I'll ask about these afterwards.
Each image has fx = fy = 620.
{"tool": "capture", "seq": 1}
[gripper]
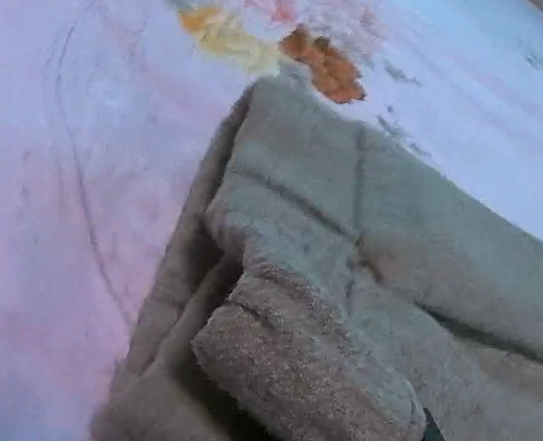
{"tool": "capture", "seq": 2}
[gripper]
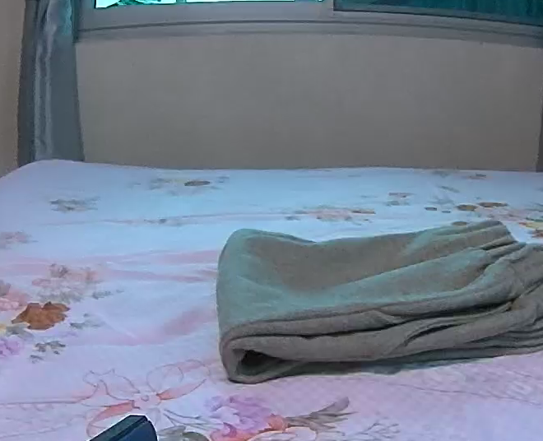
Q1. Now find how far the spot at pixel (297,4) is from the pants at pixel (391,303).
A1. 1671mm

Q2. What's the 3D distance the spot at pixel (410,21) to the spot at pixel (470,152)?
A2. 477mm

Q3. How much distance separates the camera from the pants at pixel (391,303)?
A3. 443mm

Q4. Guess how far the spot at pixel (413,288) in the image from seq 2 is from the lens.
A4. 511mm

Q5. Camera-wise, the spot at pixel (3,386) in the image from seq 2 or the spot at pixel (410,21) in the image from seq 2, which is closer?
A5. the spot at pixel (3,386) in the image from seq 2

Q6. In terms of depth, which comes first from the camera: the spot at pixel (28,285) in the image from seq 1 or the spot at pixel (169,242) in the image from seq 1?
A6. the spot at pixel (28,285) in the image from seq 1

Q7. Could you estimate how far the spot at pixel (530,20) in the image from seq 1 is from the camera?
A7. 936mm

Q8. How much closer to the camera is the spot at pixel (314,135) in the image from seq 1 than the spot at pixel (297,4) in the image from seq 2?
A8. 1726mm

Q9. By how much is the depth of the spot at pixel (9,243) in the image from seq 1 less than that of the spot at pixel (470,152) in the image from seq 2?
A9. 1796mm

